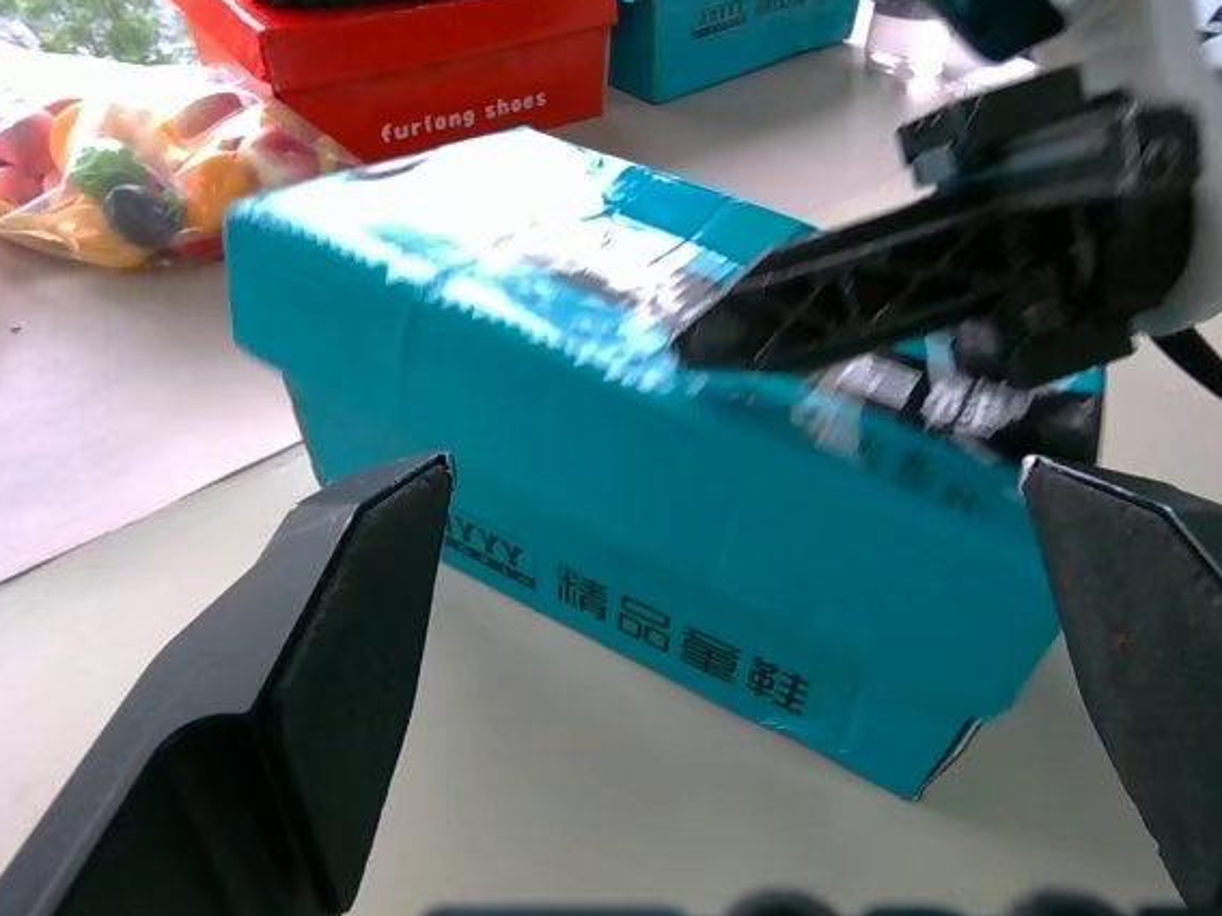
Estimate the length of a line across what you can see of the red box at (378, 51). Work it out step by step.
Actual size ≈ 19.9 cm
Endpoints: (199, 51), (606, 51)
Size in the image = 606 - 199 = 407 px
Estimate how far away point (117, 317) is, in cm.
31.7
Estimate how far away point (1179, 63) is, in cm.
15.0
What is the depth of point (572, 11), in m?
0.419
